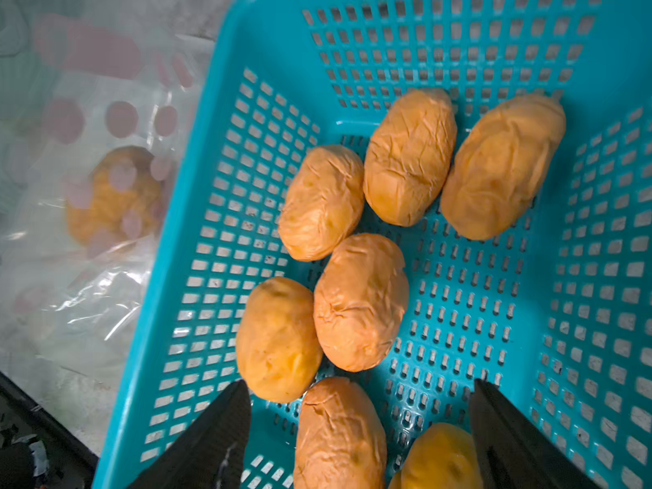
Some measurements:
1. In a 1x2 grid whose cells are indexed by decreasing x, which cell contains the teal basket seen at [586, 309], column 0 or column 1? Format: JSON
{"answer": "column 0"}
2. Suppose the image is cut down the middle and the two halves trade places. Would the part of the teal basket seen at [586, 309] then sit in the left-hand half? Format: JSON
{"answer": "yes"}
